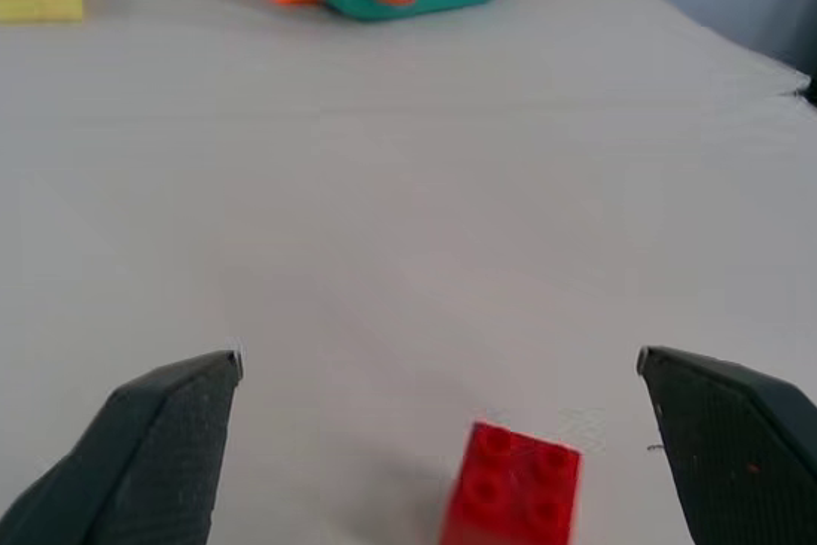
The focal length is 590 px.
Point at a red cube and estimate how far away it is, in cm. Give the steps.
Position in the image: (506, 530)
Opposite edges: (451, 497), (571, 533)
Apparent span = √((571 − 451)² + (533 − 497)²) = 125 px
True span ≈ 2.8 cm
Distance = focal length × true span ÷ apparent span = 590 × 2.8 ÷ 125 = 13.2 cm
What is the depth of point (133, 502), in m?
0.064
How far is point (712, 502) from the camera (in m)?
0.079
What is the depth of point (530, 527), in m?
0.134
